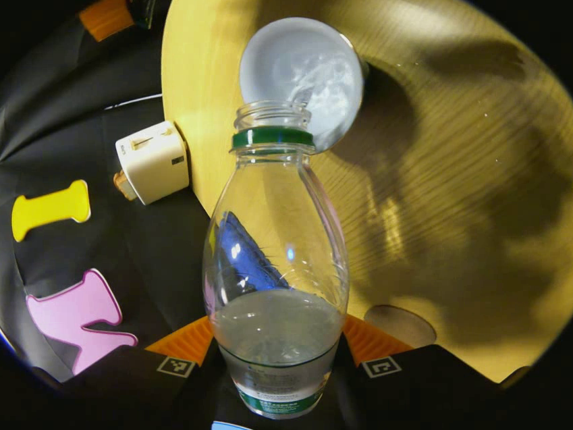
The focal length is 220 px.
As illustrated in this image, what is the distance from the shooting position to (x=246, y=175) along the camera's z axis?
78 mm

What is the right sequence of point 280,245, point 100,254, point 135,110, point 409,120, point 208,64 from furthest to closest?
point 135,110 > point 100,254 > point 208,64 > point 409,120 > point 280,245

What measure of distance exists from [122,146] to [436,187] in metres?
0.542

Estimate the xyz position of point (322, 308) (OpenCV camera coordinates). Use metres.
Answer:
(0.014, 0.041, 0.076)

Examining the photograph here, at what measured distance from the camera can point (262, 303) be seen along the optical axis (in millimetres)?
71

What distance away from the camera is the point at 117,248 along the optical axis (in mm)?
374

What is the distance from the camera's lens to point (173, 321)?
0.339m

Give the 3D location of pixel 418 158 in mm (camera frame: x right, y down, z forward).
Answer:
(88, -43, 121)

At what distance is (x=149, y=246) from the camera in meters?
0.417

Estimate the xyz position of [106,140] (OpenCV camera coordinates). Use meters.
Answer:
(-0.584, -0.276, 0.481)

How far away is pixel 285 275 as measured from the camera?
7.1 centimetres

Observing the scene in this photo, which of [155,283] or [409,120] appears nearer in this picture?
[409,120]

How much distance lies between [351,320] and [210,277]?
0.085 meters

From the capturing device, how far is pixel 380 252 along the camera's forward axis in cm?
18.8

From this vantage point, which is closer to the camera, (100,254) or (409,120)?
(409,120)

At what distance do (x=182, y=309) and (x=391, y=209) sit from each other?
424 mm

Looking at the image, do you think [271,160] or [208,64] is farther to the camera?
[208,64]

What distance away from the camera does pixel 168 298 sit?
36.7 cm

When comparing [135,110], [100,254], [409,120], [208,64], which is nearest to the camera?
[409,120]

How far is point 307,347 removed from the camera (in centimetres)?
7.1

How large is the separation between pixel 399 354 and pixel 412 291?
5.26 inches

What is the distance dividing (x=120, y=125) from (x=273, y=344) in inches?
33.19

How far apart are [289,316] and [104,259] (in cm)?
48.9
